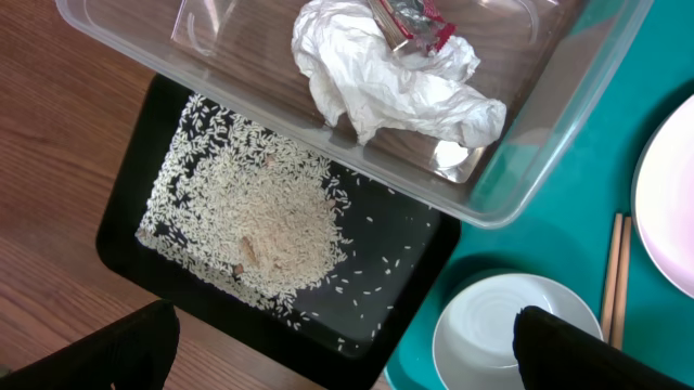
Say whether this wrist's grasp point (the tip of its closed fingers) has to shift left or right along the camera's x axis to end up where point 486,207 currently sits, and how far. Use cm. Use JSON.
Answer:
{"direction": "right", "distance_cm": 8.7}

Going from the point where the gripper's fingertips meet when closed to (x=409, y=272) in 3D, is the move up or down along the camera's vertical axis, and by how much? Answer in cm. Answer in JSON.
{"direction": "down", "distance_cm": 3.4}

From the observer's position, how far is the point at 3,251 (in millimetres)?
372

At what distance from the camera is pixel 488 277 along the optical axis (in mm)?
282

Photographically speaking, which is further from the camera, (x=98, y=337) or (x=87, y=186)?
(x=87, y=186)

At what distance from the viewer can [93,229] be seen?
1.155 feet

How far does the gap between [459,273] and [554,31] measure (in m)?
0.208

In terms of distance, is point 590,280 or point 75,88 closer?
point 590,280

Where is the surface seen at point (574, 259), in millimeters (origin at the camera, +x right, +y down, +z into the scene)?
(186, 53, 289)

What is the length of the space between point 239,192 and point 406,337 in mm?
203

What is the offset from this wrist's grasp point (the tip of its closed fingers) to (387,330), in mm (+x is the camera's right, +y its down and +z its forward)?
(36, 88, 223)

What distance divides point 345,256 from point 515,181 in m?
0.163

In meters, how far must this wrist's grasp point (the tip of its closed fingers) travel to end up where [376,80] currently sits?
0.187

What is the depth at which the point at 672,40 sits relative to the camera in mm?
258

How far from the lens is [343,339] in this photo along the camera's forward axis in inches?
13.10

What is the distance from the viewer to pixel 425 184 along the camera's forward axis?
256 mm

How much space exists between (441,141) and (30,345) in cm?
48.6

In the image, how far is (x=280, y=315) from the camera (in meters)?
0.337

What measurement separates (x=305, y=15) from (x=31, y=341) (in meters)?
0.450

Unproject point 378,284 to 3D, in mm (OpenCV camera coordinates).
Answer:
(27, 80, 319)

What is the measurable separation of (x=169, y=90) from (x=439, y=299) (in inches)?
11.70

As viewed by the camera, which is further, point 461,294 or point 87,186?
point 87,186

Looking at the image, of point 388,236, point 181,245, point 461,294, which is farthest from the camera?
point 181,245

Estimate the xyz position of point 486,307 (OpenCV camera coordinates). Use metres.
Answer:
(0.119, 0.096, 0.304)

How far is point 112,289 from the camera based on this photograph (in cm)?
36.0

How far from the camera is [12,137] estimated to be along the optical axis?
0.350 metres

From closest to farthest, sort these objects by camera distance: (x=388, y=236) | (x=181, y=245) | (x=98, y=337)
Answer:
(x=98, y=337) → (x=388, y=236) → (x=181, y=245)
